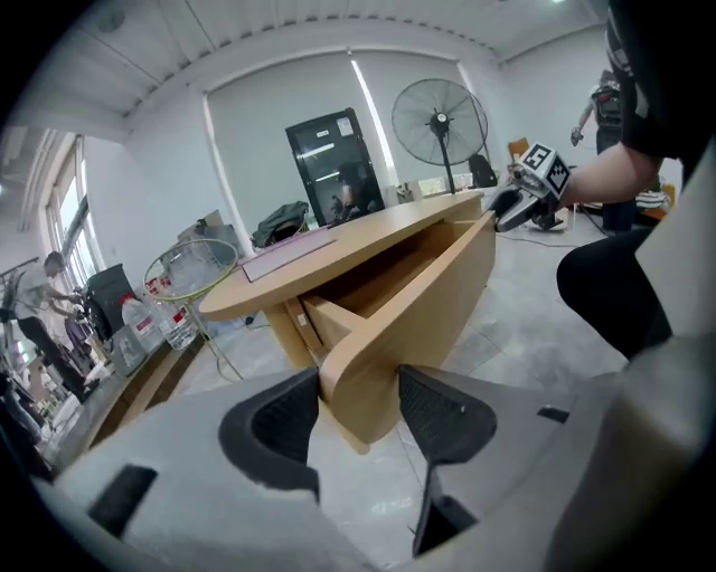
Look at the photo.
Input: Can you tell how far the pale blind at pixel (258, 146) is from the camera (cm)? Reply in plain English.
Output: The distance between the lens and the pale blind at pixel (258, 146) is 130.6cm.
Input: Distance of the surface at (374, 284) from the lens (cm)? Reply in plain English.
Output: The distance between the lens and the surface at (374, 284) is 33.0cm.
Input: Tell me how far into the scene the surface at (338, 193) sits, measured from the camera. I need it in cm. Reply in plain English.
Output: The z-distance from the camera to the surface at (338, 193) is 84.7cm.
